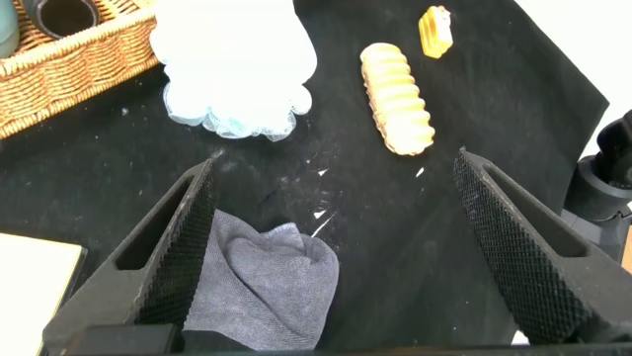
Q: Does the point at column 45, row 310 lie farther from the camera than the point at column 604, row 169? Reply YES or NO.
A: NO
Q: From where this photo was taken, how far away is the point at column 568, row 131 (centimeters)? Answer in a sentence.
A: The distance from the camera to the point at column 568, row 131 is 53.9 cm.
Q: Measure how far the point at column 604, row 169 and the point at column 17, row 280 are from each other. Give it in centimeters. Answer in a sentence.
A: The segment joining the point at column 604, row 169 and the point at column 17, row 280 has a length of 67.2 cm.
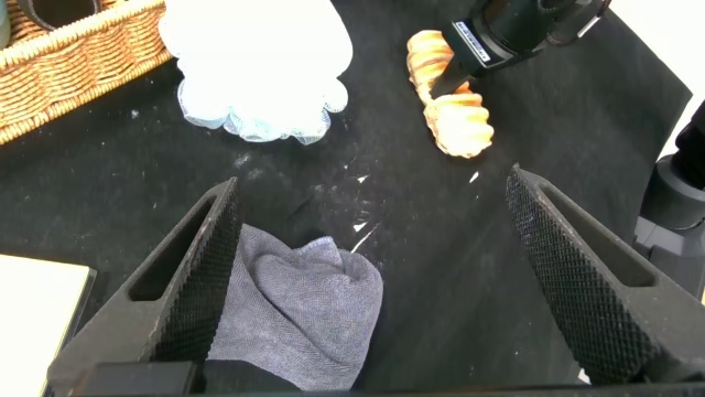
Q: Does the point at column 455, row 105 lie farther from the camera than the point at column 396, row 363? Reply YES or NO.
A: YES
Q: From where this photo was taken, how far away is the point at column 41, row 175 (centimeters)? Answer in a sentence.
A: The distance from the camera to the point at column 41, row 175 is 24.0 cm.
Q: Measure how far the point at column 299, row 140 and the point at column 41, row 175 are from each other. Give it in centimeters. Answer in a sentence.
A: The segment joining the point at column 299, row 140 and the point at column 41, row 175 has a length of 18.7 cm.
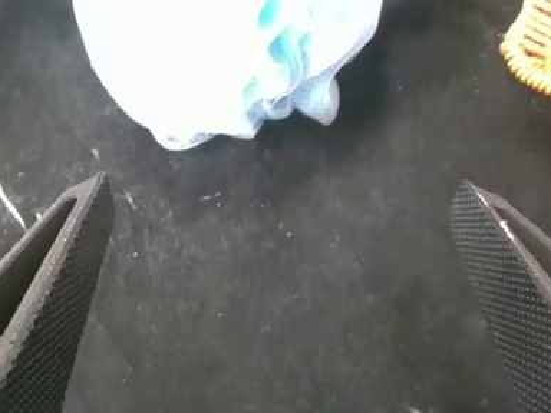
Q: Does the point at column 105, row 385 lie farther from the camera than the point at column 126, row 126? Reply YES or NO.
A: NO
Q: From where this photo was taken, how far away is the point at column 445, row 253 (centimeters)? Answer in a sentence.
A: The distance from the camera to the point at column 445, row 253 is 19.2 cm.
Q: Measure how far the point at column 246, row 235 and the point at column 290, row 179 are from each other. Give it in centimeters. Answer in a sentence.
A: The segment joining the point at column 246, row 235 and the point at column 290, row 179 has a length of 3.4 cm.
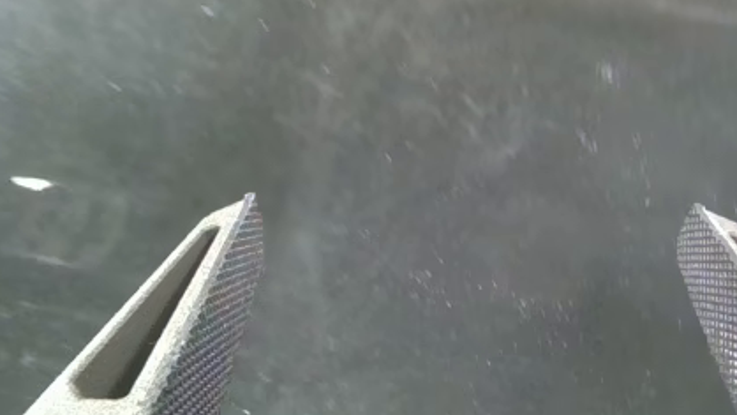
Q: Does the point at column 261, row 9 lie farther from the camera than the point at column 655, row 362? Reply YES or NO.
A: YES
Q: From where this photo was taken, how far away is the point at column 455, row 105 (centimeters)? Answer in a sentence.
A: The distance from the camera to the point at column 455, row 105 is 31.2 cm.
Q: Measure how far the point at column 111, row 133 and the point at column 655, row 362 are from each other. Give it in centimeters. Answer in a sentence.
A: The segment joining the point at column 111, row 133 and the point at column 655, row 362 has a length of 30.2 cm.
